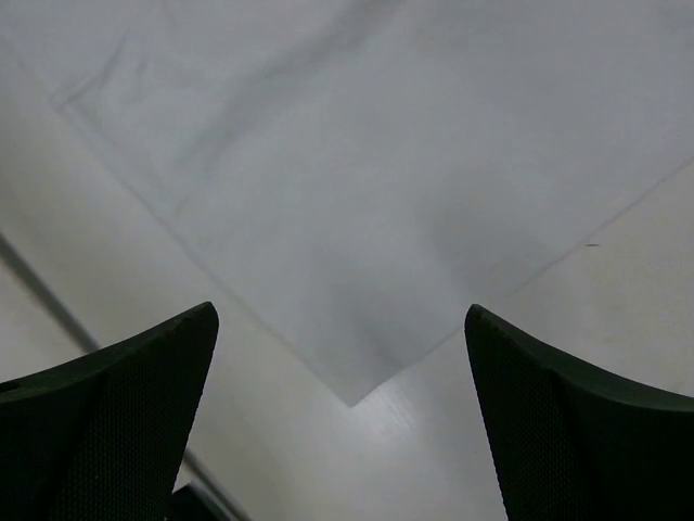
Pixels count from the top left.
**How far back from the lens is the fabric at column 370, row 165? [inches]**
10.7 in

**Where does the fabric at column 370, row 165 sit, left or right, with respect to the gripper?**
right

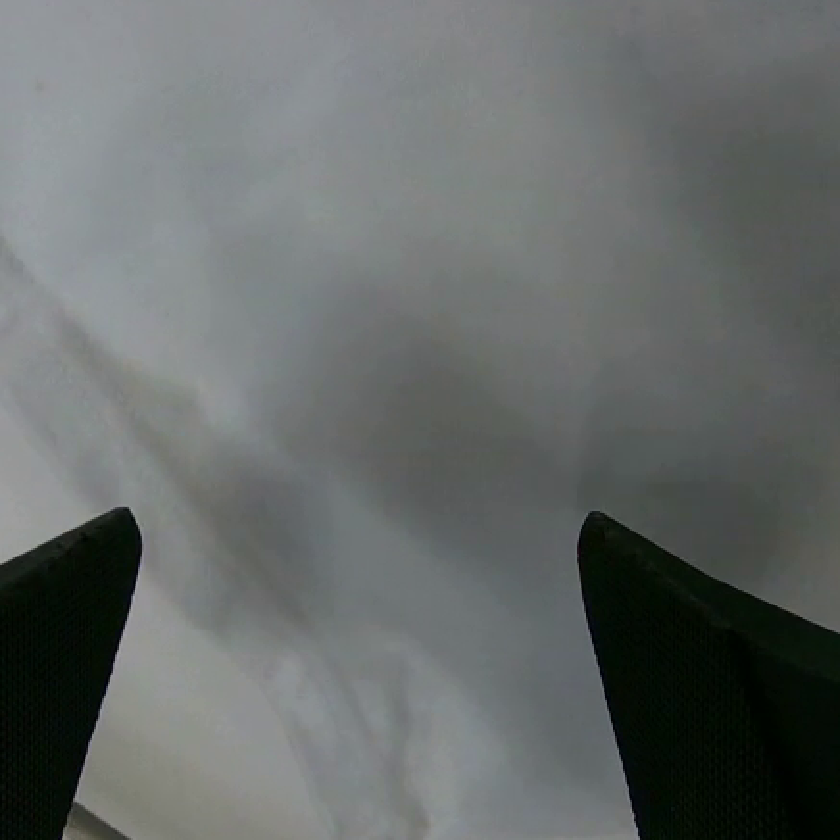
**How far back from the lens is the fabric at column 358, row 277? [inches]**
6.0 in

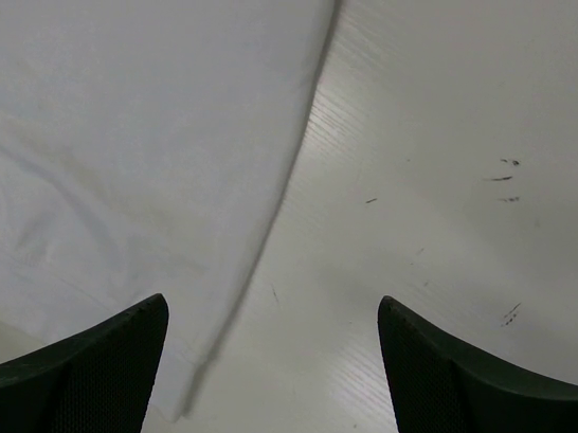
**How far back from the lens is the fabric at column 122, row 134? [inches]**
12.4 in

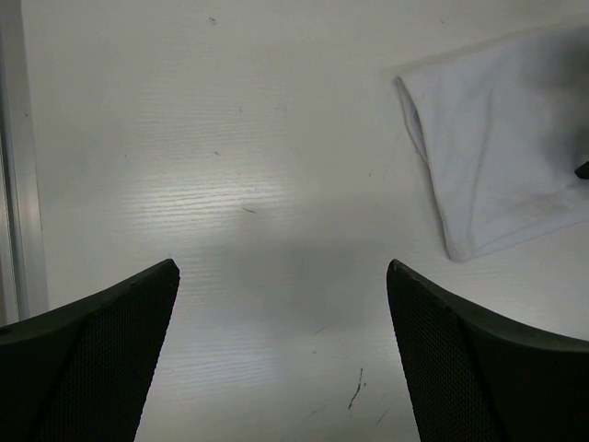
**How far back from the lens is the fabric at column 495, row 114? [inches]**
13.6 in

